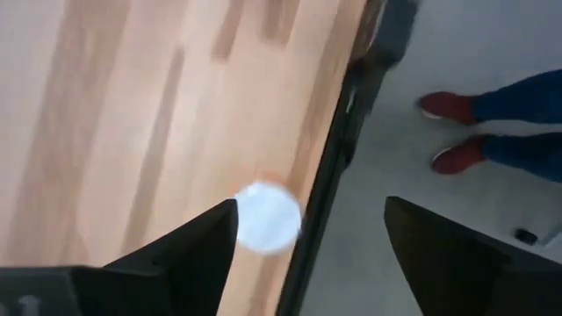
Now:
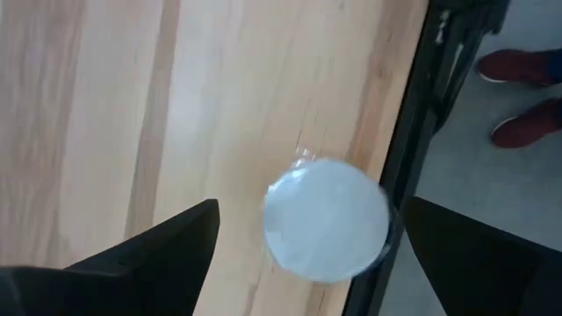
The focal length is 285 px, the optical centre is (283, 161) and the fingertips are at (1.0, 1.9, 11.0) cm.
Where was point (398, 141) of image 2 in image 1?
[321, 174]
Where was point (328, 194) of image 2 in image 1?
[269, 204]
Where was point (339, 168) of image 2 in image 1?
[278, 190]
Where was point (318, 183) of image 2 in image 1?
[262, 197]
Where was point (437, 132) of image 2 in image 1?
[348, 166]
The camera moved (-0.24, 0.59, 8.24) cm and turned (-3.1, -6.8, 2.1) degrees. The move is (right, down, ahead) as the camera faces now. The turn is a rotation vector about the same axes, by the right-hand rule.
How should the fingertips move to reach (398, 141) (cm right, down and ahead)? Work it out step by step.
Match in image 1: (321, 174)
Lens distortion: small
Corrected for the turn = (321, 174) rotated by (3.1, 6.8, -2.1) degrees = (356, 157)
Shift in x = 356 - 398 = -42 px
Pixels from centre = 356 - 283 = 73 px
Depth = (focal length · move right - pixels from centre · move ahead) / shift = (285 · (-0.24) - 73 · 8.24) / (-42) = (-68.4 - 601.52) / (-42) = -669.92 / (-42) = 16.0 cm
Right of the camera = (x - centre x) · depth / focal length = (398 - 283) · 16.0 / 285 = 6.5 cm
Down from the camera = (y - centre y) · depth / focal length = (141 - 161) · 16.0 / 285 = -1.1 cm
Offset = (right, down, depth) - fingertips = (6.5, -1.1, 16.0) - (1.0, 1.9, 11.0) = (5.5, -3.0, 5.0) cm
Between the fingers? no
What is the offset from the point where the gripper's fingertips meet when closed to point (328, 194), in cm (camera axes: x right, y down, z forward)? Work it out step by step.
Match in image 1: (269, 204)
Lens distortion: small
Corrected for the turn = (269, 204) rotated by (3.1, 6.8, -2.1) degrees = (304, 188)
Shift in x = 304 - 328 = -24 px
Pixels from centre = 304 - 283 = 21 px
Depth = (focal length · move right - pixels from centre · move ahead) / shift = (285 · (-0.24) - 21 · 8.24) / (-24) = (-68.4 - 173.04) / (-24) = -241.44 / (-24) = 10.1 cm
Right of the camera = (x - centre x) · depth / focal length = (328 - 283) · 10.1 / 285 = 1.6 cm
Down from the camera = (y - centre y) · depth / focal length = (194 - 161) · 10.1 / 285 = 1.2 cm
Offset = (right, down, depth) - fingertips = (1.6, 1.2, 10.1) - (1.0, 1.9, 11.0) = (0.6, -0.7, -0.9) cm
Between the fingers? maybe
